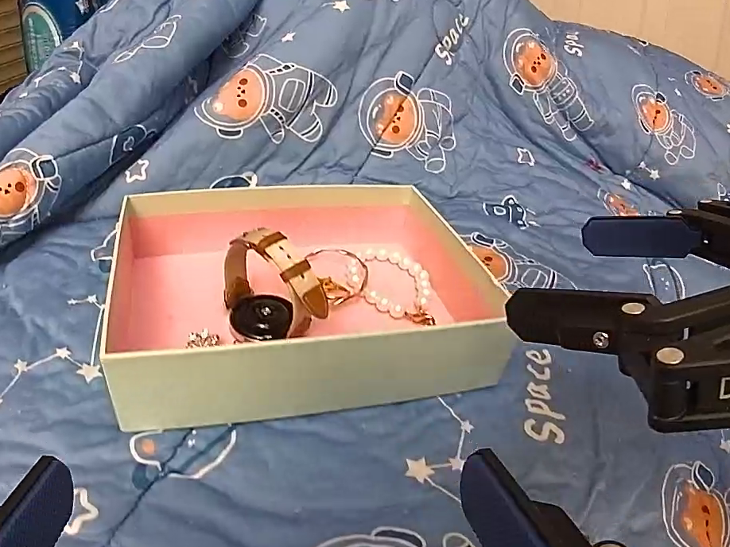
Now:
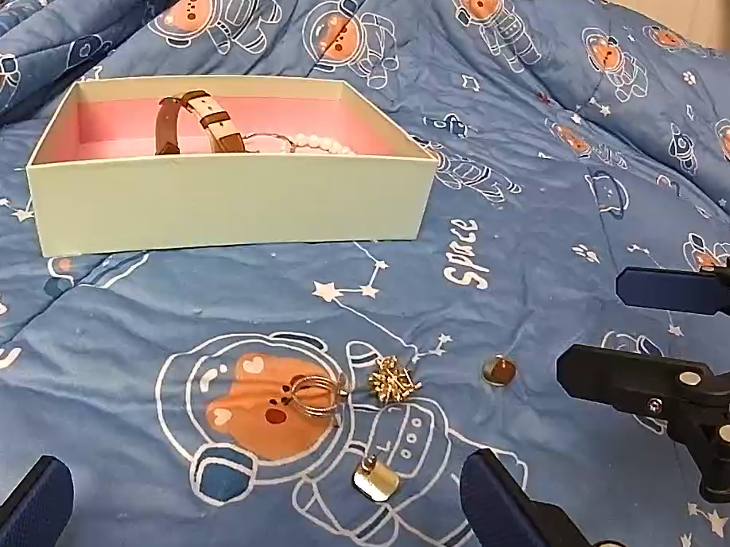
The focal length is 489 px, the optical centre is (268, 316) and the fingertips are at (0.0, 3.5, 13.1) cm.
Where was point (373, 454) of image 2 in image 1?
out of view
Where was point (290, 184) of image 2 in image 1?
[377, 357]
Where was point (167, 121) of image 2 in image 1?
[236, 257]
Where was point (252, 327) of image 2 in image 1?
[354, 526]
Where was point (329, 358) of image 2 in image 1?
out of view
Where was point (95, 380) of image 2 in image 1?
out of view
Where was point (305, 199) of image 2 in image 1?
[395, 370]
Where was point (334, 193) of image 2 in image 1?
[423, 361]
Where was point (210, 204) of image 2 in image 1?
[295, 380]
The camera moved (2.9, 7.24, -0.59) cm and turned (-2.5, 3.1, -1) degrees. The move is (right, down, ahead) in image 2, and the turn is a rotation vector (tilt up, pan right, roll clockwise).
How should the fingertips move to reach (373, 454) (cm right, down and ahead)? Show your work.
In image 1: out of view, so can't triangulate
Depth by eye ≈ 15.2 cm
Right of the camera ≈ 3.4 cm
Down from the camera ≈ 4.5 cm
Offset = (right, down, depth) − fingertips = (3.4, 4.5, 15.2) − (0.0, 3.5, 13.1) = (3.4, 1.0, 2.1) cm
If I closed now, would that point be between the fingertips? no
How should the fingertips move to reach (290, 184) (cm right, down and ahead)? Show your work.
In image 1: (377, 357)
Lens distortion: small
Without the rotation = (377, 357) rotated by (2.5, -3.1, 1) degrees = (349, 337)
Parallax in y = 337 − 184 = 153 px
Pixels from centre = 337 − 316 = 21 px
Depth = (focal length × move down − pixels from centre × move ahead) / parallax = (489 × 7.24 − 21 × (-0.59)) / 153 = (3540.36 − (-12.39)) / 153 = 3552.75 / 153 = 23.2 cm
Right of the camera ≈ 1.1 cm
Down from the camera ≈ -6.5 cm
Offset = (right, down, depth) − fingertips = (1.1, -6.5, 23.2) − (0.0, 3.5, 13.1) = (1.1, -10.0, 10.1) cm
If I closed now, would that point be between the fingertips? no
